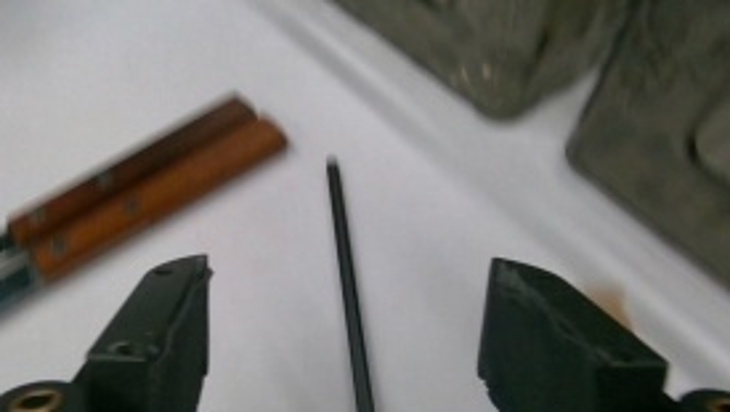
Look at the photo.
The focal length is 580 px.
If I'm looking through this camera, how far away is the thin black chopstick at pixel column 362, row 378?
roughly 16.6 cm
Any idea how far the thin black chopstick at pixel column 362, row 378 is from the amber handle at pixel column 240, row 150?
roughly 9.2 cm
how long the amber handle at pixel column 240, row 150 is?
roughly 9.6 cm
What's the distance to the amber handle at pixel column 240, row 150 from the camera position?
roughly 20.7 cm
